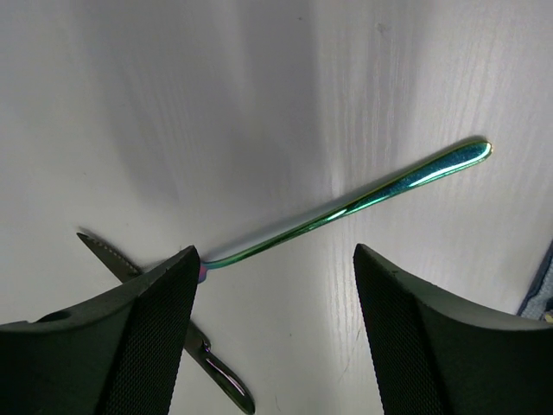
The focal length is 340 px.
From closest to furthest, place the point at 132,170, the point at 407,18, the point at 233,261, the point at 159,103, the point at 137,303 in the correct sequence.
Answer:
the point at 137,303 < the point at 407,18 < the point at 159,103 < the point at 132,170 < the point at 233,261

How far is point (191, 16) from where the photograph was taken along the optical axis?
118mm

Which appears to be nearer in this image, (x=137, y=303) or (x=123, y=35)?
(x=137, y=303)

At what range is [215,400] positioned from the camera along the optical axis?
0.295m

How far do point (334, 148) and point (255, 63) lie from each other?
0.047 metres

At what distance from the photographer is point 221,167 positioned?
153 millimetres

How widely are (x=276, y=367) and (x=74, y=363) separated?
21.7 centimetres

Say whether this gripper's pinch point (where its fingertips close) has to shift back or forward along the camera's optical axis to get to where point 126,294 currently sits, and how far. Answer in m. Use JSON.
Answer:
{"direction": "back", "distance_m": 0.058}

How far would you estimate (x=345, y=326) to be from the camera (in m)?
0.217

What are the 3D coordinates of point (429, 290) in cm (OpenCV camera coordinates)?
(4.1, 2.2, 9.3)

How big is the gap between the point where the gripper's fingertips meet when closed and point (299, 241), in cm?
3.0

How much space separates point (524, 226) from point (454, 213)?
0.118 ft

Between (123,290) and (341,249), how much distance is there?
11.3 centimetres

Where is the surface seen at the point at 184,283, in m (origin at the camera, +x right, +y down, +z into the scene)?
(-0.036, 0.027, 0.127)

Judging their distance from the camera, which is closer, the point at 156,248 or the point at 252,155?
the point at 252,155

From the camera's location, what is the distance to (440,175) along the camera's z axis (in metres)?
0.146

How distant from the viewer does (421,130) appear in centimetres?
13.6

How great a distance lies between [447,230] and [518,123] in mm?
57

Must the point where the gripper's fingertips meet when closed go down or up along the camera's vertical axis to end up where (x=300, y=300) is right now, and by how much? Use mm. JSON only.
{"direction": "down", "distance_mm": 37}

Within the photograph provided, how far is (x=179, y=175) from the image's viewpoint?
0.518 feet

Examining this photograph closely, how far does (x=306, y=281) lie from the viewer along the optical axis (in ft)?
0.637

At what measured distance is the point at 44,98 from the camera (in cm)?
14.0

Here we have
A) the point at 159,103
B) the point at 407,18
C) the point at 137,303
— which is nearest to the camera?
the point at 137,303

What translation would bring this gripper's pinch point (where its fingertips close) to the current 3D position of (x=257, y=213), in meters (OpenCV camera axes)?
(-0.009, -0.016, 0.018)

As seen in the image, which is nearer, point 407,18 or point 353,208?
point 407,18

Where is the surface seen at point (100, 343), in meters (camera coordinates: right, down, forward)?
(-0.037, 0.027, 0.069)

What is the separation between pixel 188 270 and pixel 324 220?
69 mm
